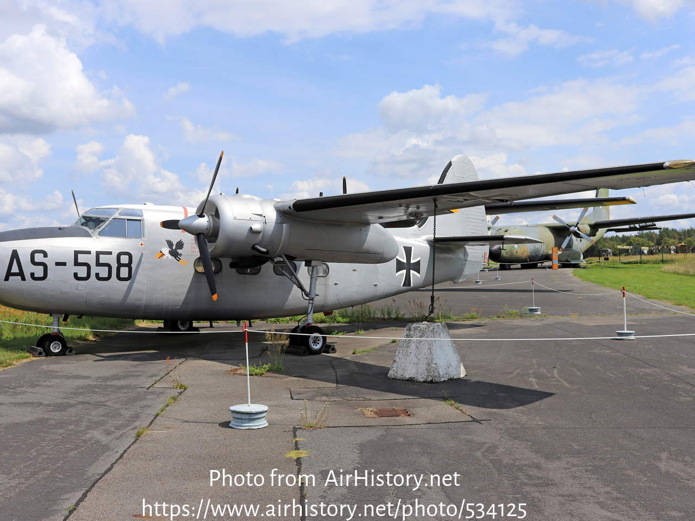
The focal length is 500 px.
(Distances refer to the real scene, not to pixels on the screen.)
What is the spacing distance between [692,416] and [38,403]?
9019 mm

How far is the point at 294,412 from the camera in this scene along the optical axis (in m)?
6.87

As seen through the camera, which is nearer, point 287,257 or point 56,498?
point 56,498

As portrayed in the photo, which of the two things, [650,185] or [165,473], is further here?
[650,185]

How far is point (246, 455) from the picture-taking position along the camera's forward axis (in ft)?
16.9

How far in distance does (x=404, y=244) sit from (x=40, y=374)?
10.1 metres

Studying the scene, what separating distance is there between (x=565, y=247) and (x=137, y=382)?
155 ft

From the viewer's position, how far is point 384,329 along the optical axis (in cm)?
1644

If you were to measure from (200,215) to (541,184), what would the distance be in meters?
6.74

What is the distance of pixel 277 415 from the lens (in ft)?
22.0

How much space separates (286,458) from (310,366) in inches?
218

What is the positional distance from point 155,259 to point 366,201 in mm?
5348

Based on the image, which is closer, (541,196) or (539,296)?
(541,196)

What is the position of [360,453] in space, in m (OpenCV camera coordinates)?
(0.13, 2.01, 5.28)

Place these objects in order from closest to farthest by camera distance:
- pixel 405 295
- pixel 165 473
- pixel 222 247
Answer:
pixel 165 473, pixel 222 247, pixel 405 295

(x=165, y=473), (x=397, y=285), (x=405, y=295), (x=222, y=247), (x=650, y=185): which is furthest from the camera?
(x=405, y=295)

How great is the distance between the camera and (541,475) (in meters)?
4.73

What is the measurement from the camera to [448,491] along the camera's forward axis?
436 cm

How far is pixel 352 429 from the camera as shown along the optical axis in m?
6.12

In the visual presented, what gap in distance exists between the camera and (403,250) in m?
15.5

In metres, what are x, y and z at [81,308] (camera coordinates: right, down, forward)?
(-5.95, 1.08, 11.11)

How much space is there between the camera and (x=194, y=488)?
4.30m

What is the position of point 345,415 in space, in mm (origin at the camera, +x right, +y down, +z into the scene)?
(-25, 2080, 6767)
